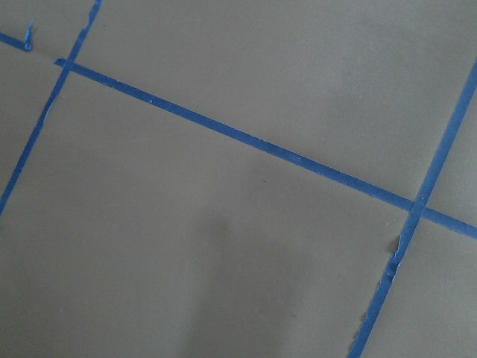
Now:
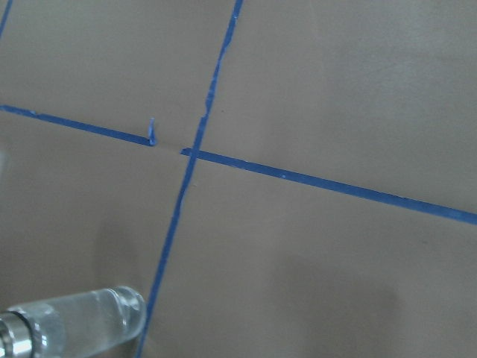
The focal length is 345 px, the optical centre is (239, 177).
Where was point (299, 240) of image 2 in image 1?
[152, 165]
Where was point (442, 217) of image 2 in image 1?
[284, 160]
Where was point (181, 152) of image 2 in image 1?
[55, 62]
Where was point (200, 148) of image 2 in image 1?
[74, 61]
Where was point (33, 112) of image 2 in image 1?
out of view
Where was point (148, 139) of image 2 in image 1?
[24, 43]
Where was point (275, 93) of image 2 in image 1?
[158, 16]
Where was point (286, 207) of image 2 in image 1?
[147, 132]
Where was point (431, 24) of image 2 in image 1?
out of view
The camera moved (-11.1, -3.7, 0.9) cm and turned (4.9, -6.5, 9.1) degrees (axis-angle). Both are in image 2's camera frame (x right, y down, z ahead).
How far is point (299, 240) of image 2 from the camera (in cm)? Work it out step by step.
In image 1: (152, 165)
Lens distortion: small
Without the rotation = (152, 165) rotated by (-4.9, 6.5, -9.1) degrees = (194, 205)
Parallax in x = 194 - 299 = -105 px
Pixels from centre = 194 - 239 = -45 px
Depth = (focal length · move right - pixels from centre · move ahead) / parallax = (345 · (-11.1) - (-45) · 0.9) / (-105) = (-3829.5 - (-40.5)) / (-105) = -3789 / (-105) = 36.1 cm
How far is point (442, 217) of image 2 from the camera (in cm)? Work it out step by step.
In image 1: (284, 160)
Lens distortion: small
Without the rotation = (284, 160) rotated by (-4.9, 6.5, -9.1) degrees = (323, 179)
Parallax in x = 323 - 442 = -119 px
Pixels from centre = 323 - 239 = 84 px
Depth = (focal length · move right - pixels from centre · move ahead) / parallax = (345 · (-11.1) - 84 · 0.9) / (-119) = (-3829.5 - 75.6) / (-119) = -3905.1 / (-119) = 32.8 cm
